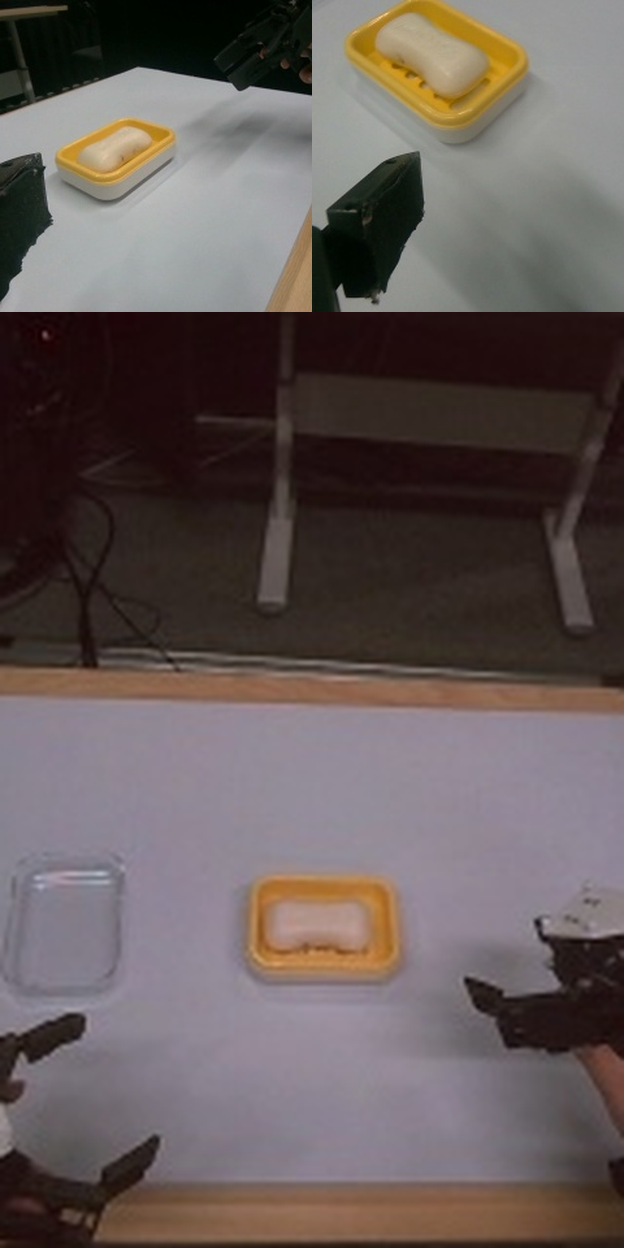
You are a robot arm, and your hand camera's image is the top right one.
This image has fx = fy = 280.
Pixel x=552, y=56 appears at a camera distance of 262 mm.
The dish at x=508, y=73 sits 203 mm from the camera.
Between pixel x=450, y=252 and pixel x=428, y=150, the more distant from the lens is pixel x=428, y=150.
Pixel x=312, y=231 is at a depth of 66 mm.
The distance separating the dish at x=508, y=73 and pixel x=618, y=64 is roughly 126 mm.
